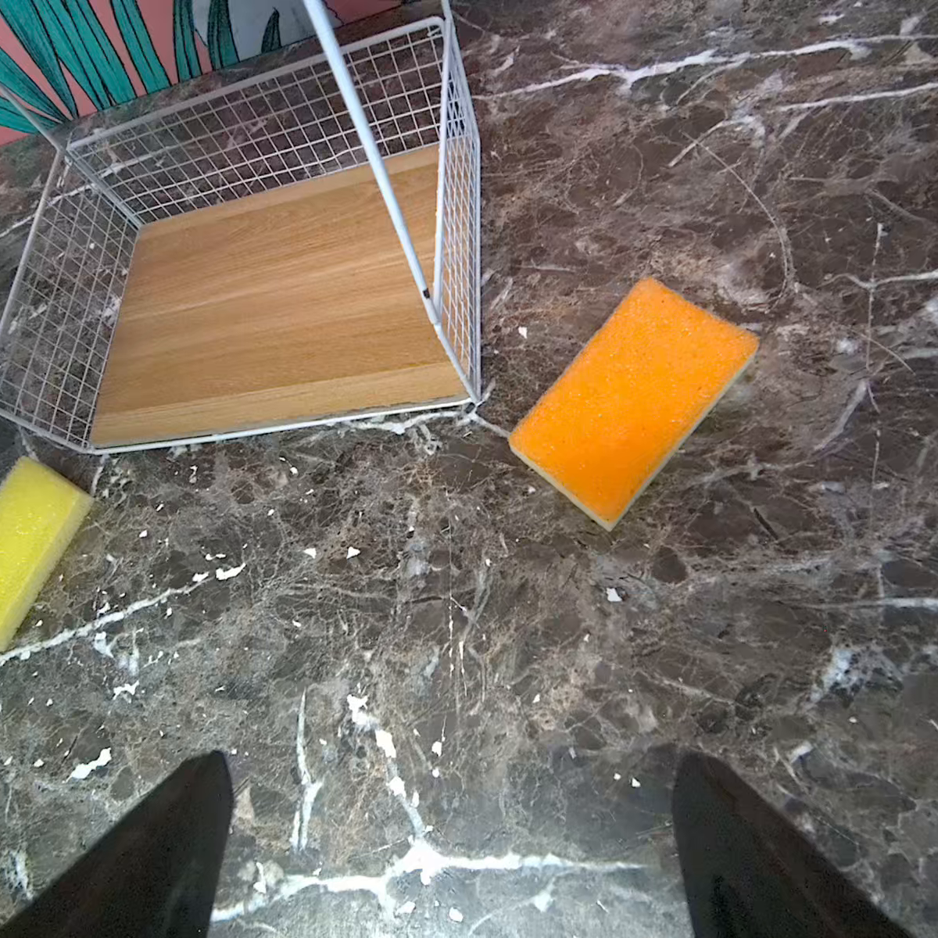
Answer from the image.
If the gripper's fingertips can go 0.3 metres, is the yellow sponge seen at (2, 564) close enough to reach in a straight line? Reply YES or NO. NO
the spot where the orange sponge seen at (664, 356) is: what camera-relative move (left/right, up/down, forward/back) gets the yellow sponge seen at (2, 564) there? Right by 0.424 metres / up by 0.114 metres / back by 0.093 metres
